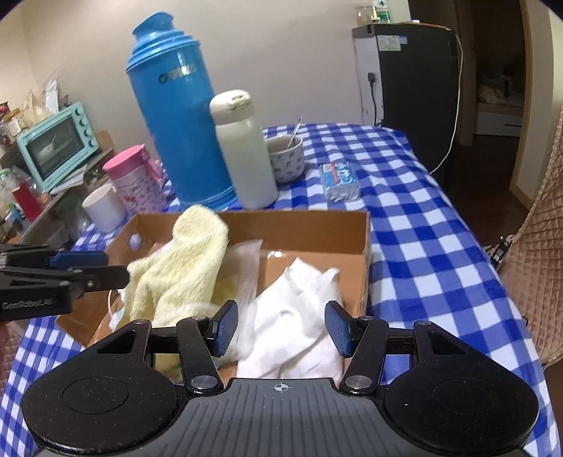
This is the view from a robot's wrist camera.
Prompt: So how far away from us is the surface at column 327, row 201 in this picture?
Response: around 403 millimeters

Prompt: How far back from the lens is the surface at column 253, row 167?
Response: around 380 millimeters

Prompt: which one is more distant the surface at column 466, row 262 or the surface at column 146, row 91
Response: the surface at column 146, row 91

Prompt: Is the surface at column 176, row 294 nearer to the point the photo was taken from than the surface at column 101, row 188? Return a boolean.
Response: true

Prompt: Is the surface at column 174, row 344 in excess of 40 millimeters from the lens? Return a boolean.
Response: true

